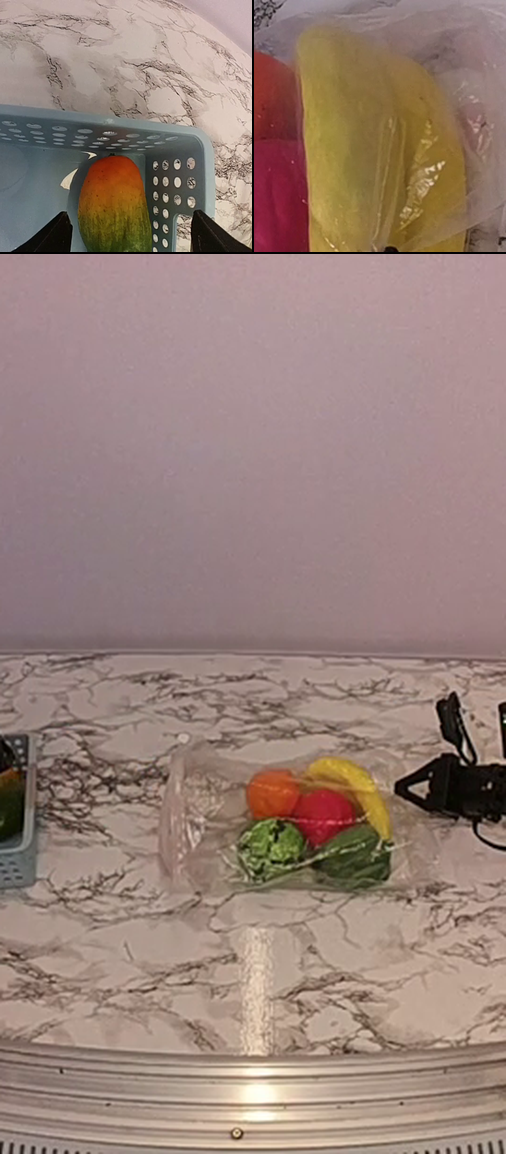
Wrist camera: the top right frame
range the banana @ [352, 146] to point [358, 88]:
2.1cm
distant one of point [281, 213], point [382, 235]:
Point [281, 213]
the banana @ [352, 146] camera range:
11.5cm
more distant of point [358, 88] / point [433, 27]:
Point [433, 27]
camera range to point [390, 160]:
11.9cm
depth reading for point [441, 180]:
12.8cm
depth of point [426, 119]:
13.1cm
